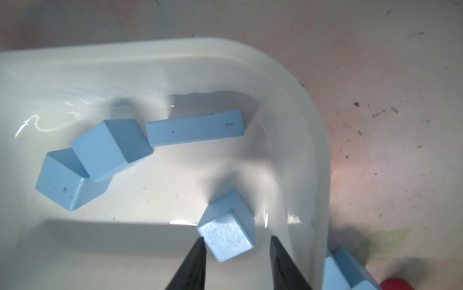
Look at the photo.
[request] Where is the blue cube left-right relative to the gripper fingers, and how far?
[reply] The off-center distance of the blue cube from the gripper centerline is 6 mm to the left.
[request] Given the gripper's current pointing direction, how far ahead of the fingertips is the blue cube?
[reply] The gripper's remaining advance to be level with the blue cube is 14 mm.
